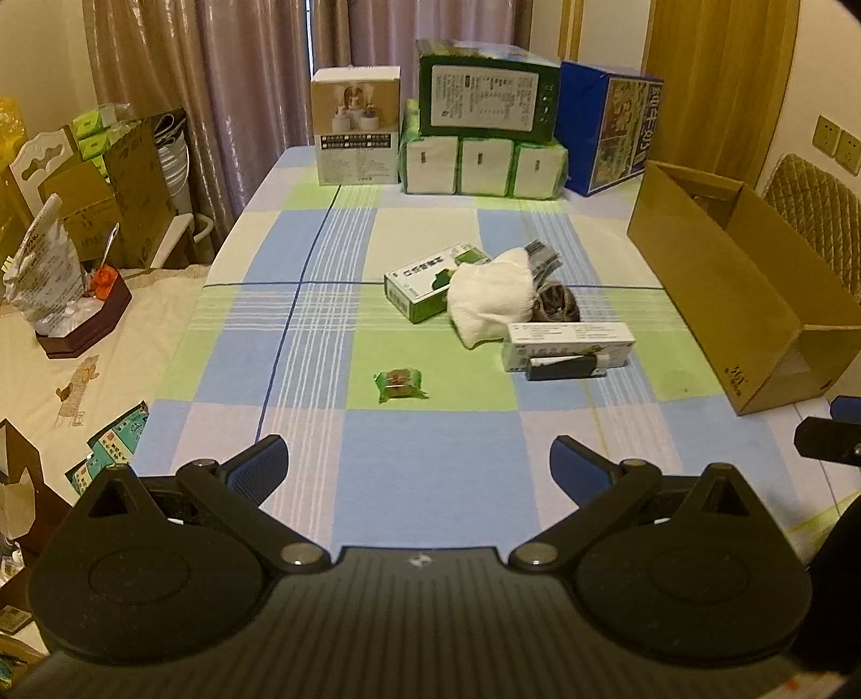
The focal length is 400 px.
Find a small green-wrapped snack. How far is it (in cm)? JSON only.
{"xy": [400, 383], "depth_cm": 33.7}
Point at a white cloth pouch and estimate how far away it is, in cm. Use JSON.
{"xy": [493, 299], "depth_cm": 37.3}
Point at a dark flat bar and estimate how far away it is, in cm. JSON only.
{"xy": [565, 369], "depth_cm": 35.2}
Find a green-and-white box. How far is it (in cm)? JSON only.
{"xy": [424, 283], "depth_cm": 40.6}
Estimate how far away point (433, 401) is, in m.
0.341
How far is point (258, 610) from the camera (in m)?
0.045
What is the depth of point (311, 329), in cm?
39.9
